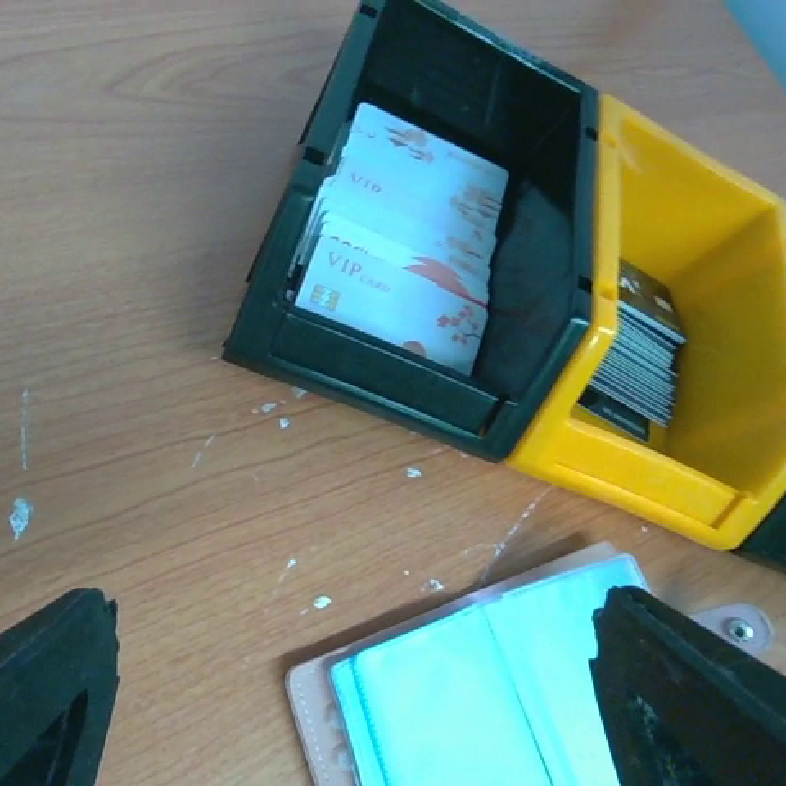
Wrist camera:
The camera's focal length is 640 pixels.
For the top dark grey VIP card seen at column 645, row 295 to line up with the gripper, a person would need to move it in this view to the left.
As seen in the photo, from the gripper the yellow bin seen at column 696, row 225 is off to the right.
